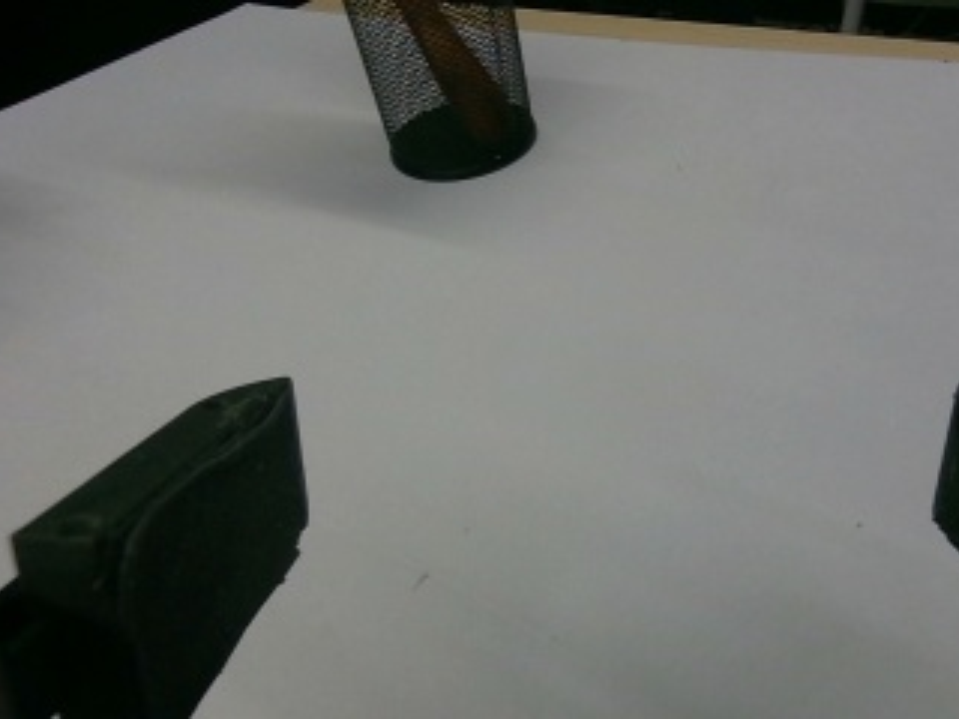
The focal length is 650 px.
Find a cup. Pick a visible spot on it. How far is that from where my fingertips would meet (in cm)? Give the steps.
Where the fingertips would meet: pixel (610, 396), depth ≈ 11.2 cm
Cup: pixel (439, 49), depth ≈ 29.6 cm
Forward = object depth − fingertip depth = 29.6 − 11.2 = 18.4 cm
Right of the fingertips ≈ -6.4 cm
Down from the fingertips ≈ -14.8 cm
Total distance = √(forward² + right² + down²) = √(18.4² + (-6.4)² + (-14.8)²) = 24.5 cm
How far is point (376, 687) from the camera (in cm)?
16.6
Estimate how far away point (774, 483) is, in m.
0.193
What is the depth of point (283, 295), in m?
0.287
